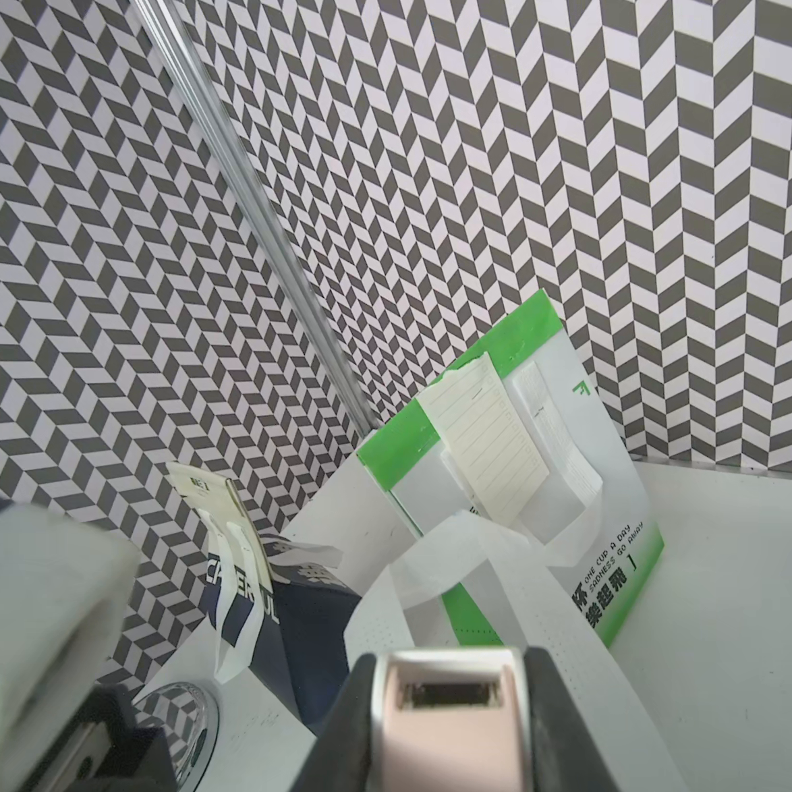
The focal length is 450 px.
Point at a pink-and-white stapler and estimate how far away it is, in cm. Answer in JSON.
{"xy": [450, 730], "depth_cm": 6.3}
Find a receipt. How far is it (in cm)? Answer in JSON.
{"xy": [491, 443], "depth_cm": 34.0}
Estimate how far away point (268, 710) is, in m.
0.456
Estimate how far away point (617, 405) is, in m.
0.530
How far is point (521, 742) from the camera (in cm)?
6.6
